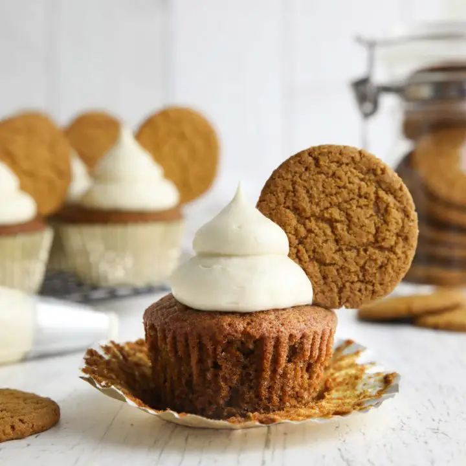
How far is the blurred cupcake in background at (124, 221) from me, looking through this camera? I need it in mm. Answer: 551
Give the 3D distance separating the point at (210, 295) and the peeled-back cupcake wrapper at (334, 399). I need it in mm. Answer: 55
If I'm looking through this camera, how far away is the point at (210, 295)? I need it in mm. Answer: 346
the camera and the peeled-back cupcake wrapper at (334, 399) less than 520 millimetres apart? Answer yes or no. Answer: yes
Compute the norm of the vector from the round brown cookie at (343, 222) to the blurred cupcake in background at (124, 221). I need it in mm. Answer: 204
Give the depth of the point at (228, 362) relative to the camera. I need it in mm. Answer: 346
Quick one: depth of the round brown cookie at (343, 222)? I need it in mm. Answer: 368
